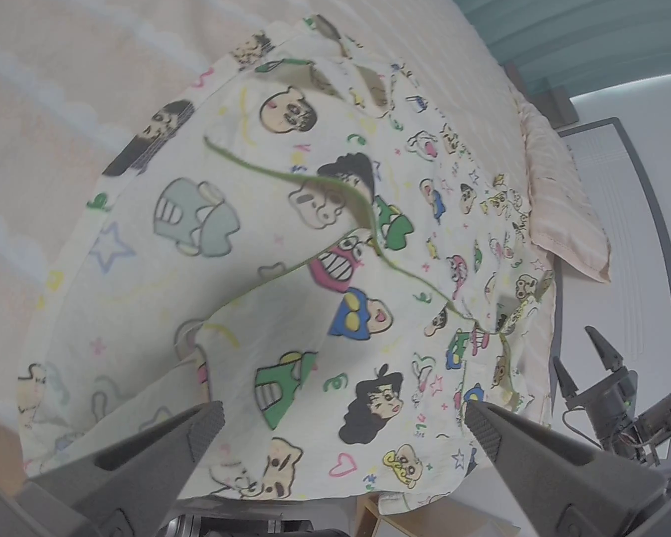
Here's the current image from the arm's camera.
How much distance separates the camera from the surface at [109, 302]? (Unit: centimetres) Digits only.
9.6
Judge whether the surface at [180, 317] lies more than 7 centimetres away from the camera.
yes
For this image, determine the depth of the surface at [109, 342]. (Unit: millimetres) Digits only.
94
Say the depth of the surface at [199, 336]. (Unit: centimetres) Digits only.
11.8
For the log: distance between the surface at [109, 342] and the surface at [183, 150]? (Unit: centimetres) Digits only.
10.8
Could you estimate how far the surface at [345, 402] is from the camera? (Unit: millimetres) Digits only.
164
